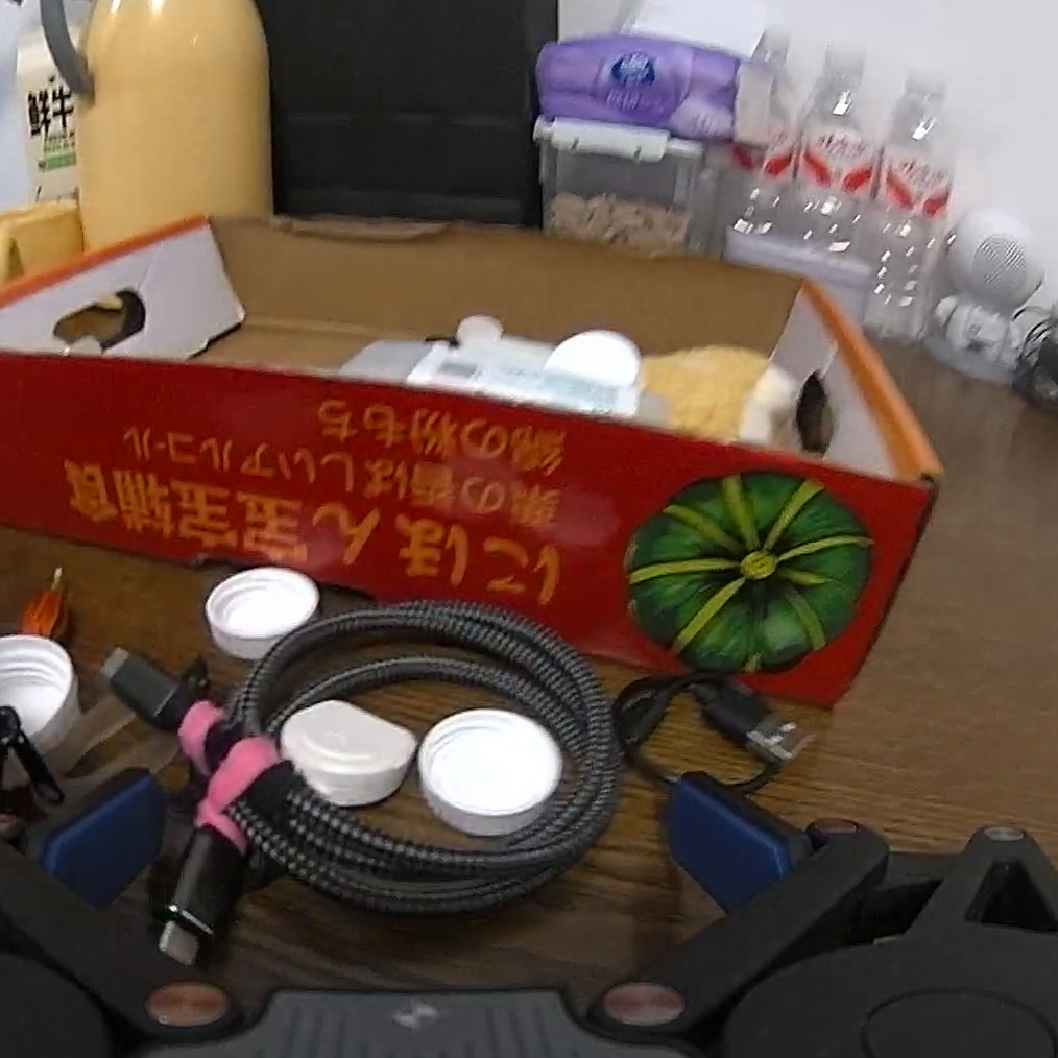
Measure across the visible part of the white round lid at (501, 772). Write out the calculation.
True span: about 3.0 cm
Endpoints: (419, 772), (560, 772)
Apparent span = 560 - 419 = 141 px
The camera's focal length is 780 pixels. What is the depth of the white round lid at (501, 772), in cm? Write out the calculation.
Depth = focal length * true span / apparent span = 780 * 3.0 / 141 = 16.6 cm
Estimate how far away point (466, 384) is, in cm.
18.4
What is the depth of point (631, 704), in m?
0.18
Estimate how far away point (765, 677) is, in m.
0.19
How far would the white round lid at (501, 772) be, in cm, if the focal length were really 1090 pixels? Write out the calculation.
Depth = focal length * true span / apparent span = 1090 * 3.0 / 141 = 23.2 cm
